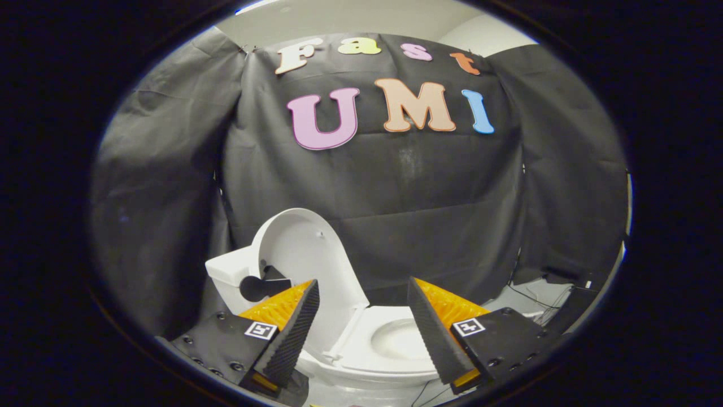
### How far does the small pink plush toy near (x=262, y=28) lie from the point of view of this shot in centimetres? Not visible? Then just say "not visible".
not visible

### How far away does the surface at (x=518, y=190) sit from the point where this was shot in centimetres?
77.9 centimetres.

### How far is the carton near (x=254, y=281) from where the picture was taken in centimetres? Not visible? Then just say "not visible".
not visible

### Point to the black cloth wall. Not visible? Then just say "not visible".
(x=429, y=215)

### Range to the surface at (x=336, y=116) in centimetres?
64.9 centimetres.

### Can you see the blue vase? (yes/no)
No.

